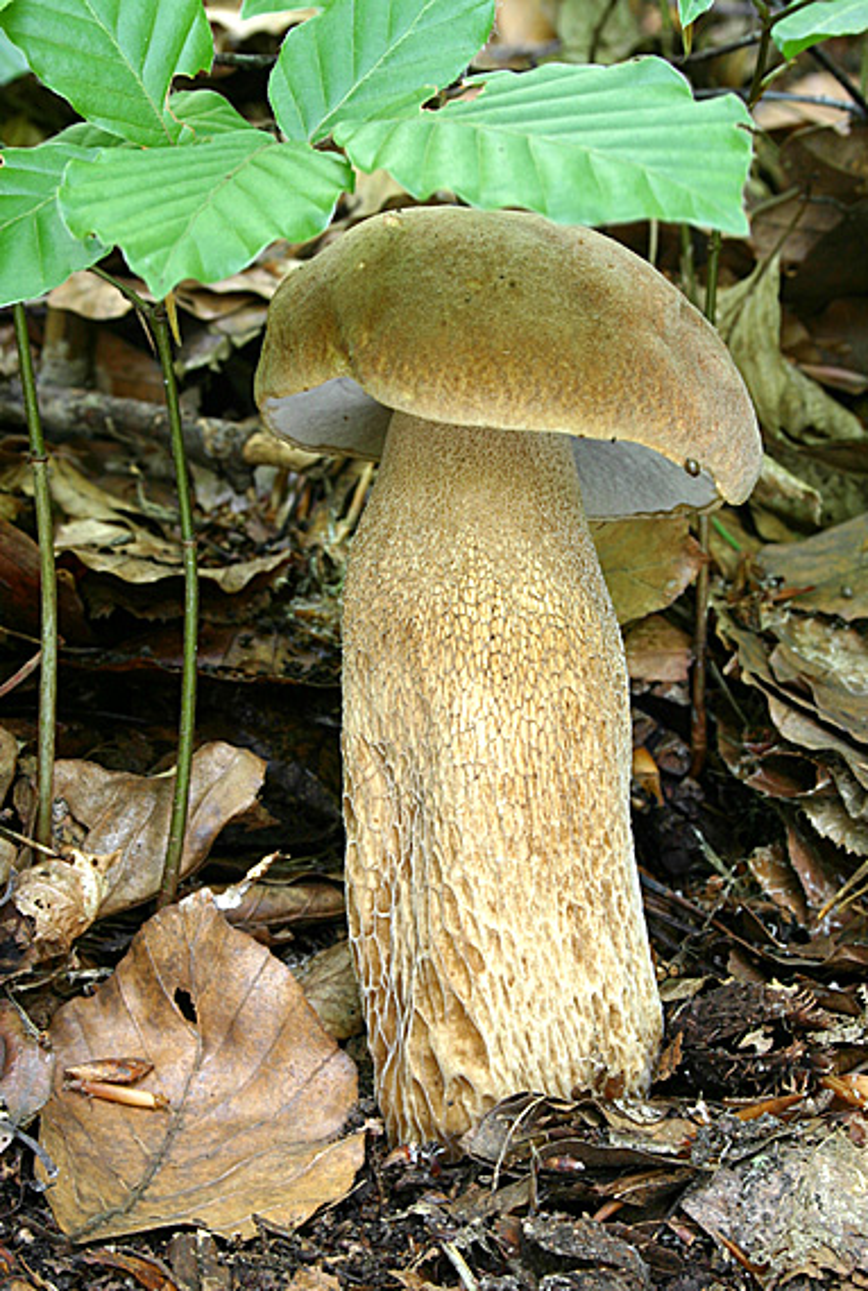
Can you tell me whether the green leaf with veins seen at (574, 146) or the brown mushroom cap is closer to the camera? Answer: The green leaf with veins
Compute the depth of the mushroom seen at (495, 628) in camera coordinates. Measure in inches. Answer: 12.0 inches
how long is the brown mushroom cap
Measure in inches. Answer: 3.6 inches
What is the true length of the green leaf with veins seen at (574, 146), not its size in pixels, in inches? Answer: 2.5 inches
